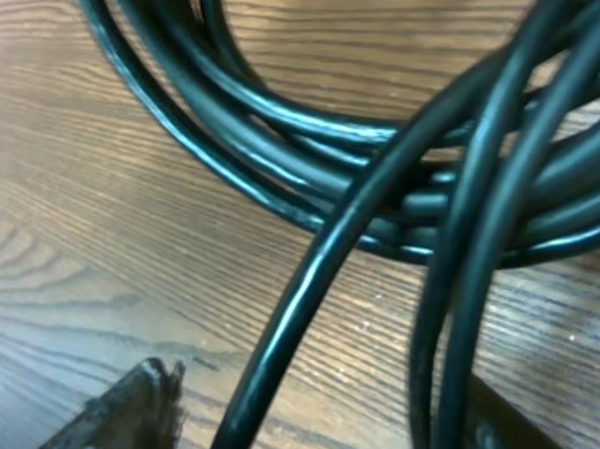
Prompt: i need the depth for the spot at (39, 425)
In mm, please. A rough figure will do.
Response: Along the camera's viewing axis, the spot at (39, 425) is 297 mm out.

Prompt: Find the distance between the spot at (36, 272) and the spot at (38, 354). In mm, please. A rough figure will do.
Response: The 3D distance between the spot at (36, 272) and the spot at (38, 354) comes to 49 mm.

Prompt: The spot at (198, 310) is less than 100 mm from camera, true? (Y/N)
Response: N

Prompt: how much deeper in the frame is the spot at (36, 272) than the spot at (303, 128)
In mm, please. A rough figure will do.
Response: The front-to-back separation from the spot at (303, 128) back to the spot at (36, 272) is 237 mm.

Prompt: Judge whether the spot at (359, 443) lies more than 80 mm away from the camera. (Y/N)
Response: Y

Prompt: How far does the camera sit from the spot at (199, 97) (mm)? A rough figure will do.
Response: The spot at (199, 97) sits 90 mm from the camera.

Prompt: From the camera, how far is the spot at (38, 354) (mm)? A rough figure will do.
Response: Along the camera's viewing axis, the spot at (38, 354) is 307 mm out.

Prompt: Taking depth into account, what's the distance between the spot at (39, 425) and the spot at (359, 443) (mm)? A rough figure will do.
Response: In the real scene, the spot at (39, 425) and the spot at (359, 443) are separated by 207 mm, point to point.

